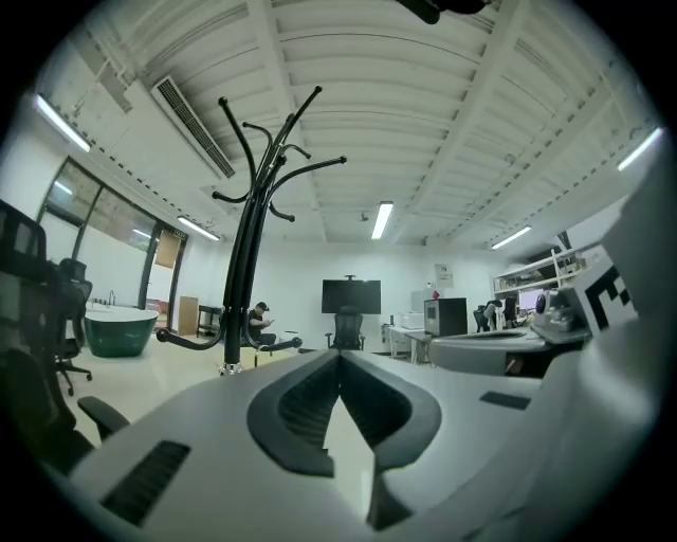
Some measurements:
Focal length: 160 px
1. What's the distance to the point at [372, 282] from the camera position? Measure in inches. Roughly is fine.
Its depth is about 154in.
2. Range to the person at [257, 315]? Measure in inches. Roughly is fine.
128in, roughly.
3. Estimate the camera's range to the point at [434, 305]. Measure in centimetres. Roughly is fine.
205cm.
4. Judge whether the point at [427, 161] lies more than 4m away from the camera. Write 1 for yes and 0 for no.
0
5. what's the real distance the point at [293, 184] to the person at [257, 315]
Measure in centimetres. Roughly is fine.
Estimated: 286cm.
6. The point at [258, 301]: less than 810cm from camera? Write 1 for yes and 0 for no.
1
